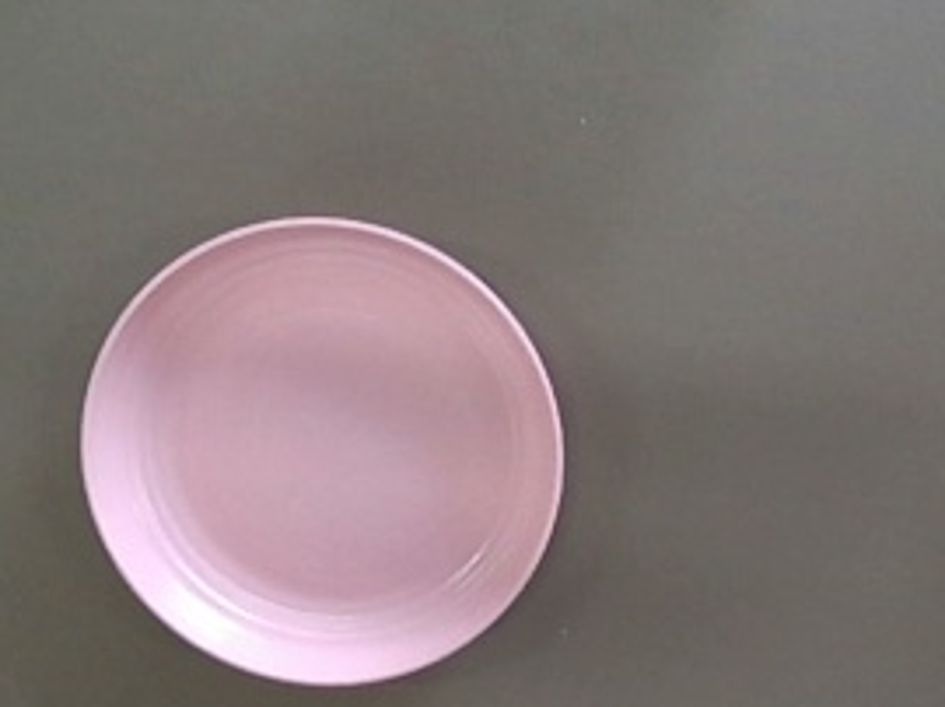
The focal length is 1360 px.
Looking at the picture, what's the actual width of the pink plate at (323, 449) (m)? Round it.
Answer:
0.20 m
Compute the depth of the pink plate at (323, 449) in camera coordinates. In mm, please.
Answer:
581 mm
